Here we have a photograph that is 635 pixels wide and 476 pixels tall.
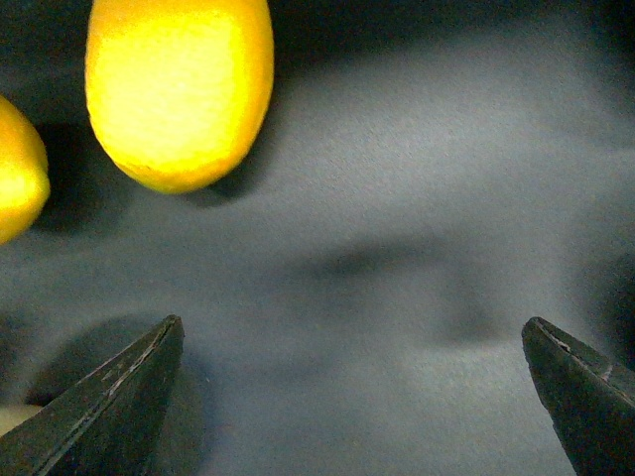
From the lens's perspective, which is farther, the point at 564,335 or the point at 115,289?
the point at 115,289

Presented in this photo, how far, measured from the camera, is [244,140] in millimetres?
135

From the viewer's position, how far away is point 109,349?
174mm

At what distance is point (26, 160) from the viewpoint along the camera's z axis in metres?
0.14

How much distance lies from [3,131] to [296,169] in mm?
107

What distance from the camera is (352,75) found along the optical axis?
0.529 ft

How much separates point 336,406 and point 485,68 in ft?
0.49

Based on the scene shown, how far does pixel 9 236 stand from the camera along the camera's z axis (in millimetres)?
148

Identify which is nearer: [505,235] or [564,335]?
[564,335]

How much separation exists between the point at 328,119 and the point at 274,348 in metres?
0.10

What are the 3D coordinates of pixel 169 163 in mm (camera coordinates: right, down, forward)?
(-48, -26, 127)

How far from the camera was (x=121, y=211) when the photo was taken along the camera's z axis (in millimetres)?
172

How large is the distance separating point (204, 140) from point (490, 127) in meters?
0.11

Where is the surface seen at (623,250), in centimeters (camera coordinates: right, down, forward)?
(11.8, 0.3, 15.1)

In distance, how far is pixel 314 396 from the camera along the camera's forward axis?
16.5 centimetres

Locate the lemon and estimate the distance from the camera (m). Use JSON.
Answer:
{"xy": [180, 89], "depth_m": 0.122}

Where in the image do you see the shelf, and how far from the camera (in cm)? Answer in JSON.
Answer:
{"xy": [417, 198], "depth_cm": 15.9}

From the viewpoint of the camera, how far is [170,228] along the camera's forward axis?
0.559ft
